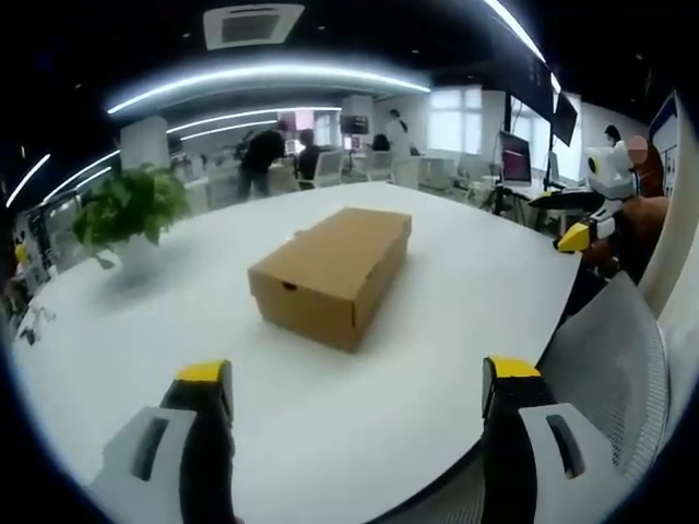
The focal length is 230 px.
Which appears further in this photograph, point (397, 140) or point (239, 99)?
point (239, 99)

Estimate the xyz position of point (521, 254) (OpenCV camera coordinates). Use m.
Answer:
(0.431, -0.015, 0.499)

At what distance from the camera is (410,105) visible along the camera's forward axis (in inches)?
194.41

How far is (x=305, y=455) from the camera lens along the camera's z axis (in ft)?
0.514

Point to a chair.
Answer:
(612, 360)

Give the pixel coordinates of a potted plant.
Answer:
[128,213]

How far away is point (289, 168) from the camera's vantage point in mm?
2878

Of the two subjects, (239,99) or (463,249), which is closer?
(463,249)

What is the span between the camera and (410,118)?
505.8 cm

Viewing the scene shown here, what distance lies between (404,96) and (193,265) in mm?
6493

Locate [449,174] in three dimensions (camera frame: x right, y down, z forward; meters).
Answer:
(2.006, -1.893, 4.546)

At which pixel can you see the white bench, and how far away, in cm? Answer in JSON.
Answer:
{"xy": [437, 317], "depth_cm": 33.0}

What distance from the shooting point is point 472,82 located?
3458 millimetres

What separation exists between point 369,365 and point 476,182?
2695 mm

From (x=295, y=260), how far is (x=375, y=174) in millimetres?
3372

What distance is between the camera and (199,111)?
3.577 m

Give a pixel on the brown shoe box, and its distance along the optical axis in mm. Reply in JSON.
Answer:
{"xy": [331, 273], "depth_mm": 274}

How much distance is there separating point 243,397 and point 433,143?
19.003ft

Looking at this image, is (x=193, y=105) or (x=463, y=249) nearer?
(x=463, y=249)

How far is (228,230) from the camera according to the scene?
0.679 metres

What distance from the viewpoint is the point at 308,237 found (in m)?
0.369
